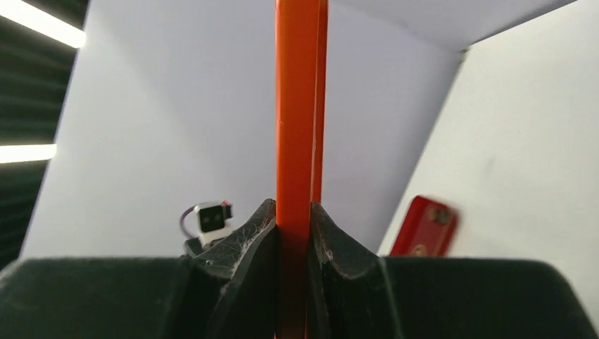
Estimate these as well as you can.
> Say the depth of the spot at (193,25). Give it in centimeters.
79
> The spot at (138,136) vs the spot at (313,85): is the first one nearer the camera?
no
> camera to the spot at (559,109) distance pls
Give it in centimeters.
41
